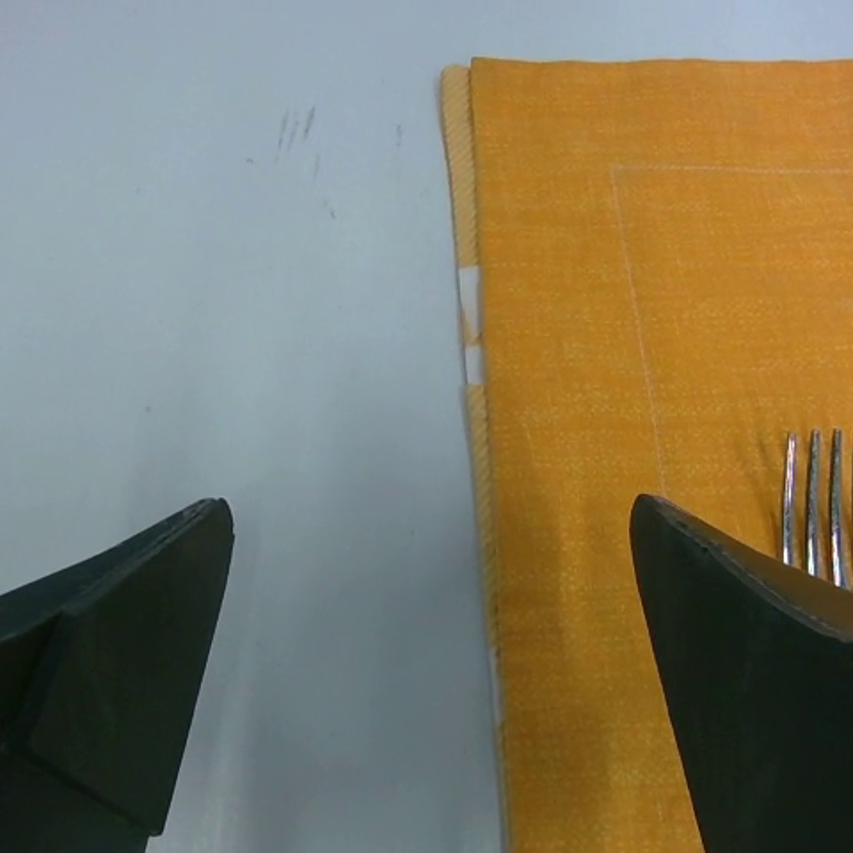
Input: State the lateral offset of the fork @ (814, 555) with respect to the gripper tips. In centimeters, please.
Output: 10.1 cm right
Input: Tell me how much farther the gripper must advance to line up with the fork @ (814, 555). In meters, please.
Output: 0.010 m
